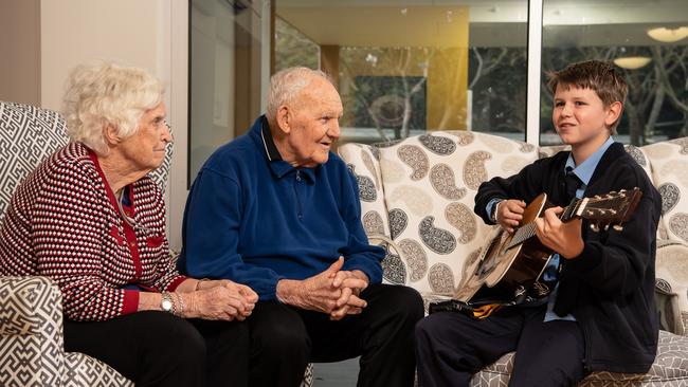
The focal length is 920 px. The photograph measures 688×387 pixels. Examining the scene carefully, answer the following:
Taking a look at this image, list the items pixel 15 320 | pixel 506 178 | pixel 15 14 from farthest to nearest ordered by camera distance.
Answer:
1. pixel 15 14
2. pixel 506 178
3. pixel 15 320

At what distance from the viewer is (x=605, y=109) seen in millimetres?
2775

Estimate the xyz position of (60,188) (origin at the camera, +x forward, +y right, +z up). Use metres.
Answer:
(2.24, -0.69, 0.01)

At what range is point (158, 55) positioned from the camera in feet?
12.9

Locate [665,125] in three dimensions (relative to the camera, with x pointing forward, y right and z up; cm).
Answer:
(448, 156, 33)

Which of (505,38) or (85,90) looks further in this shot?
(505,38)

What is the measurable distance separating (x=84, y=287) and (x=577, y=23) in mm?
2972

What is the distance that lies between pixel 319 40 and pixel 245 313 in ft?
7.66

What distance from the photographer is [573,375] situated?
8.07 ft

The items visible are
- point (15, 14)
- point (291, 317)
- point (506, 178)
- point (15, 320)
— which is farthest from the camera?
point (15, 14)

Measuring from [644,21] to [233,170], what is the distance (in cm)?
252

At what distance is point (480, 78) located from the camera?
4.44 m

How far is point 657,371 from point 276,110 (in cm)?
133

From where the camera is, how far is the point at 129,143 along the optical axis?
2.39 metres

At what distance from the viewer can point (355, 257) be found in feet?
9.34

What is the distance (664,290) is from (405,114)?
188 centimetres

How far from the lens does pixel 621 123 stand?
449 centimetres

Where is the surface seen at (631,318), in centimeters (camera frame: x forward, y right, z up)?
(250, 78, -34)

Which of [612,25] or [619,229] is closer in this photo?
[619,229]

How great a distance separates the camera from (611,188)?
2621 mm

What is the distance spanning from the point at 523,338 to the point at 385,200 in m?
1.04

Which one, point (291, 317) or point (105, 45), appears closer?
point (291, 317)

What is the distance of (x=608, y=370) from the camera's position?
2463 mm
